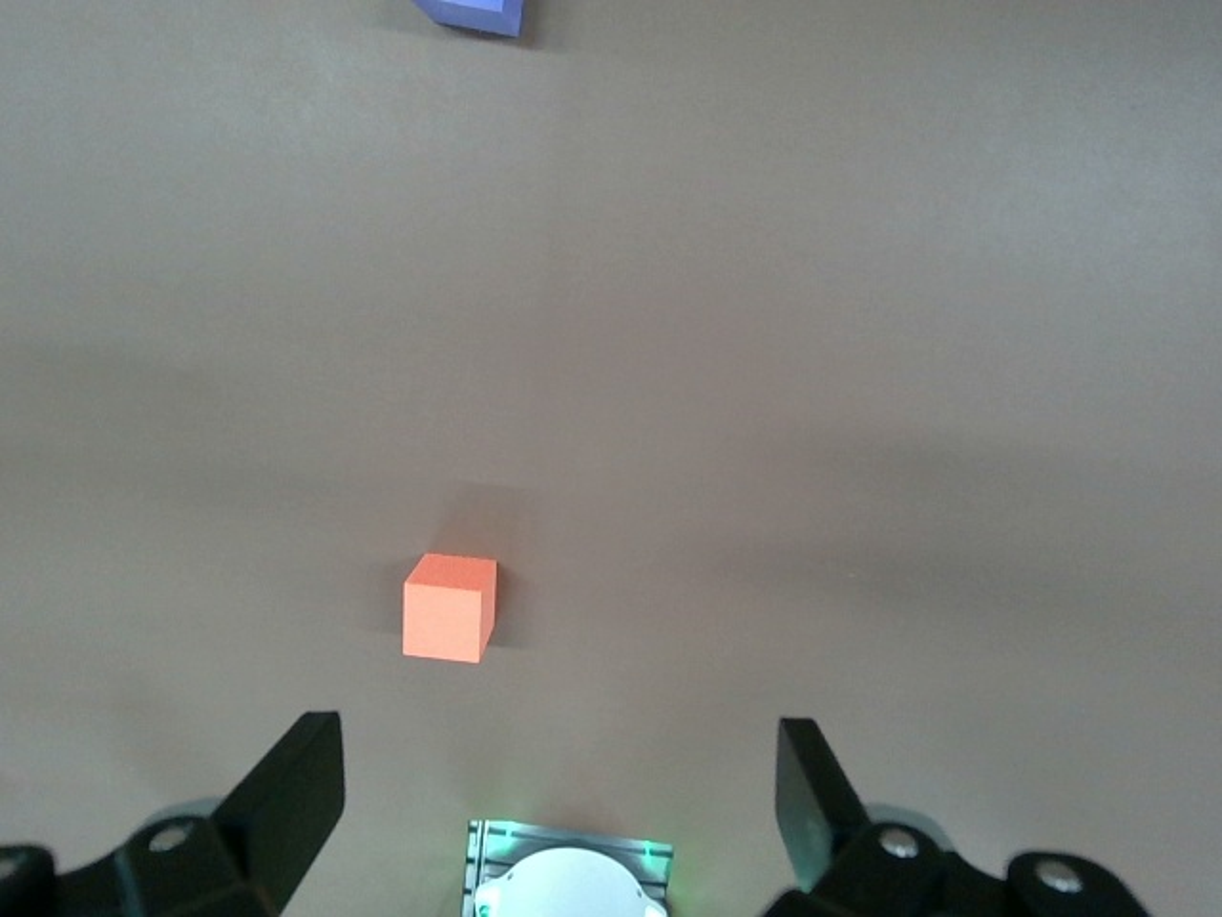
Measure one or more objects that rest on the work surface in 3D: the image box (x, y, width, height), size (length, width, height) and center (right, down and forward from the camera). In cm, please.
- orange cube: [403, 554, 93, 109]; [6.8, 6.7, 5.8]; [-12.5, 11.5, 59.6] cm

